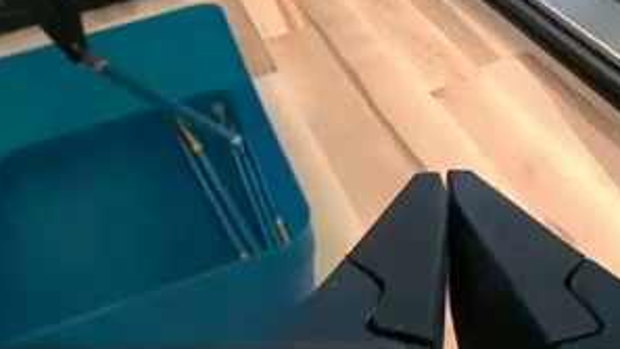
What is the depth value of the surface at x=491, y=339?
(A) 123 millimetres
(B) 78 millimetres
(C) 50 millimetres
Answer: B
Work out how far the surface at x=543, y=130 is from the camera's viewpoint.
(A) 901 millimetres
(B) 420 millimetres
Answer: B
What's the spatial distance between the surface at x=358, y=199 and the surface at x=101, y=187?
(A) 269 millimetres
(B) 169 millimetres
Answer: B
